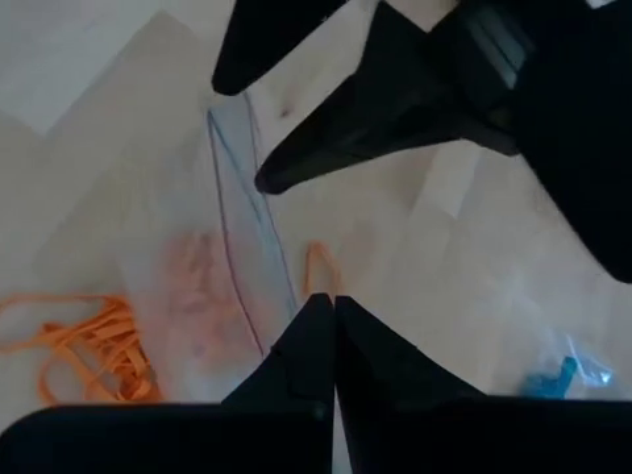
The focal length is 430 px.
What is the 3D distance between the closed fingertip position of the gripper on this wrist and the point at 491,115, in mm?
58

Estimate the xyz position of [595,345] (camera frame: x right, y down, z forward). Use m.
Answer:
(0.269, 0.105, 0.423)

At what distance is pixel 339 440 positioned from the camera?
299mm

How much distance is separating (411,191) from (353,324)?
30.6 cm

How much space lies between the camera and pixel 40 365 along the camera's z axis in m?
0.237

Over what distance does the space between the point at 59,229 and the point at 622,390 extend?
1.665 ft

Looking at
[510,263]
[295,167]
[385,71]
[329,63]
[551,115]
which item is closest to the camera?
[551,115]

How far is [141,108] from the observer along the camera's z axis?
296 mm

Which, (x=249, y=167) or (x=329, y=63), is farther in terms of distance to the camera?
(x=329, y=63)

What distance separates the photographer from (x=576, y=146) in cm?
7.0

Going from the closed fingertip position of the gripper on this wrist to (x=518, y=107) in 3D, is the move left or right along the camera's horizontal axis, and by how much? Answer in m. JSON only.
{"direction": "right", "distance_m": 0.032}

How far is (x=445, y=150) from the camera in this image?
1.318 feet

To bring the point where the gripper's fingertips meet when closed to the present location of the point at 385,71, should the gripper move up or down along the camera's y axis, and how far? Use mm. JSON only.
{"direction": "up", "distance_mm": 56}

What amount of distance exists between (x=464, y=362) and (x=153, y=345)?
9.68 inches

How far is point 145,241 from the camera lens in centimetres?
27.7

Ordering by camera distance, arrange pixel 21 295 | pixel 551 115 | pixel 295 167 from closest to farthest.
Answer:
pixel 551 115, pixel 295 167, pixel 21 295

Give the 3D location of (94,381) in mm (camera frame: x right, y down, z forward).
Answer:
(-132, 86, 243)

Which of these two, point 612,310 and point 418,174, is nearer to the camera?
point 418,174

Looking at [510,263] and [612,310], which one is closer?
[510,263]

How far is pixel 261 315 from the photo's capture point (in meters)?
0.297

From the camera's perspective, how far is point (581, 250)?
445 millimetres

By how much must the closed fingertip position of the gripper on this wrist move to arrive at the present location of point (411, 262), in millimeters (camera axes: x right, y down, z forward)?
(75, 2, 249)

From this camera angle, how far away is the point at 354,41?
15.29 inches

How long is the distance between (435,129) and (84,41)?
0.284 m

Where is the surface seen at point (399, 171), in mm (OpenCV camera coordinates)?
(72, -57, 375)

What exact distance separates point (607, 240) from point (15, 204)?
0.296 meters

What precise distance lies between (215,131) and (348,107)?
22.5 cm
